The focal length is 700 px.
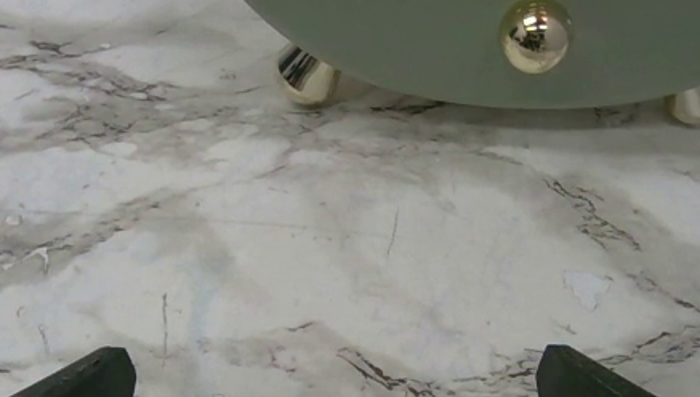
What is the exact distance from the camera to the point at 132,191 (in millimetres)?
257

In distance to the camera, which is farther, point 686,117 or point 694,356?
point 686,117

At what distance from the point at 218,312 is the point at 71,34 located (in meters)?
0.159

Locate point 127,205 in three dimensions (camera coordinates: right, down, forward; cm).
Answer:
(-8.0, 0.3, 25.3)

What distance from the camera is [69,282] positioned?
23.3cm

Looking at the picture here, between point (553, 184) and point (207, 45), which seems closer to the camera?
point (553, 184)

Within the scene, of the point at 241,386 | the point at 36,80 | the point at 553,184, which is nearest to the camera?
the point at 241,386

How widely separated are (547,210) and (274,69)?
0.382 feet

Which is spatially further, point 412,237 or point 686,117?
point 686,117

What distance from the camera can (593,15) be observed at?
22.0 cm

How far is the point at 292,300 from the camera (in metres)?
0.229

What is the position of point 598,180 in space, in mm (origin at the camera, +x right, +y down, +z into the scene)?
(93, -7, 261)

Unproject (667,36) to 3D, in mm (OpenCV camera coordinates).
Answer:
(101, -51, 225)

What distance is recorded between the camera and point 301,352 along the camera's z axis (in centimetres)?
21.7

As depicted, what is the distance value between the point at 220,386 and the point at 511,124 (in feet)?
0.501

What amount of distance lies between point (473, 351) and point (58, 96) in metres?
0.194

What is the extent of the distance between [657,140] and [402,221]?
0.110 m

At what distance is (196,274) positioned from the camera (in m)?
0.235

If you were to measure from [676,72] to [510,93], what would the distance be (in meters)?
0.055

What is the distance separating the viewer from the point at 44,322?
22.3cm

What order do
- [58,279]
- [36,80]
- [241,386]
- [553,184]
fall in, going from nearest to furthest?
1. [241,386]
2. [58,279]
3. [553,184]
4. [36,80]

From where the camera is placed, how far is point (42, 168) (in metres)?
0.264

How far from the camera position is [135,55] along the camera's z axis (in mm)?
303
